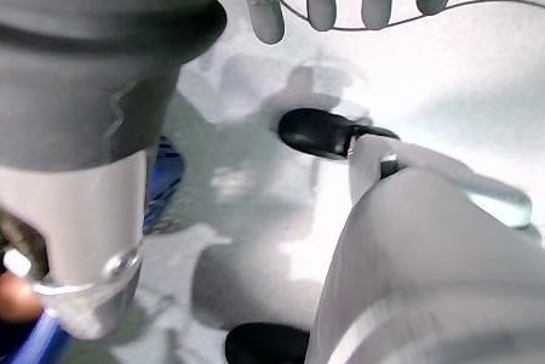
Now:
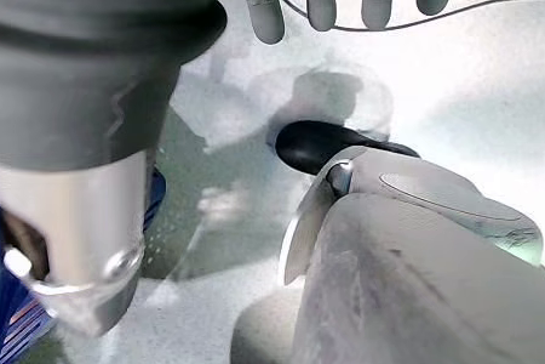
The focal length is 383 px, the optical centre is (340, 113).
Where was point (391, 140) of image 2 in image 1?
[375, 124]
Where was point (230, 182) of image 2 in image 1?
[238, 162]
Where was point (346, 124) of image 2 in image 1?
[337, 111]
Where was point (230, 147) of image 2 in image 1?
[237, 132]
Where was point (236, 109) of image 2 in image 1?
[242, 100]
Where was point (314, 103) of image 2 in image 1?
[310, 94]
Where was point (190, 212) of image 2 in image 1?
[205, 188]
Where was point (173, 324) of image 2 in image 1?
[191, 283]
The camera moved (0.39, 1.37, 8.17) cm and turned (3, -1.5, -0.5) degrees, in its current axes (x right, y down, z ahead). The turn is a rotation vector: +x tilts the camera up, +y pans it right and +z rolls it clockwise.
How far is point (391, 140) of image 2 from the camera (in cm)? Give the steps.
Match in image 1: (375, 124)
Lens distortion: small
Corrected for the turn = (375, 124) rotated by (-3, 1.5, 0.5) degrees = (385, 145)
Parallax in x = 385 - 391 = -6 px, too small to triangulate
Depth by eye ≈ 54.4 cm
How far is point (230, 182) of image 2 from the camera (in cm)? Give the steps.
Match in image 1: (238, 162)
Lens distortion: small
Corrected for the turn = (238, 162) rotated by (-3, 1.5, 0.5) degrees = (247, 181)
Parallax in x = 247 - 230 = 17 px
Pixels from centre = 247 - 340 = -93 px
Depth = (focal length · move right - pixels from centre · move ahead) / parallax = (383 · 0.39 - (-93) · 8.17) / 17 = (149.37 - (-759.81)) / 17 = 909.18 / 17 = 53.5 cm
